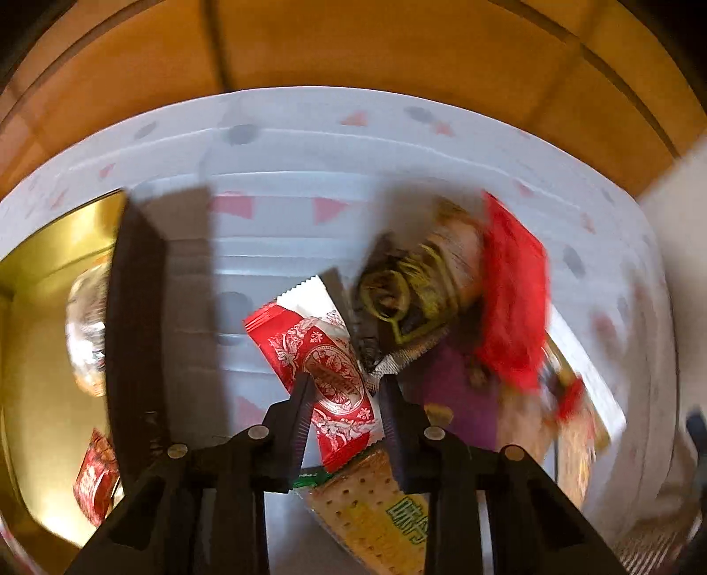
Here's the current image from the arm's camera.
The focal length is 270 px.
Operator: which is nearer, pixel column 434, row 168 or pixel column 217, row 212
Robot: Pixel column 217, row 212
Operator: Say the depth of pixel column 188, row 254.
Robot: 151 millimetres
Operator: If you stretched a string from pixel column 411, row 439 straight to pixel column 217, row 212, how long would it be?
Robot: 174 millimetres
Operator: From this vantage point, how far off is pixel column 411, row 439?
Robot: 76 millimetres
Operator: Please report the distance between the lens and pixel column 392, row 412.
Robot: 89 millimetres
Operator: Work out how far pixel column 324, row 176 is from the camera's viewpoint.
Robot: 178 millimetres
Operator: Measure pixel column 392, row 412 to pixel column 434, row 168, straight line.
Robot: 190 millimetres
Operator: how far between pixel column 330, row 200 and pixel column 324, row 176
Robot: 23 millimetres
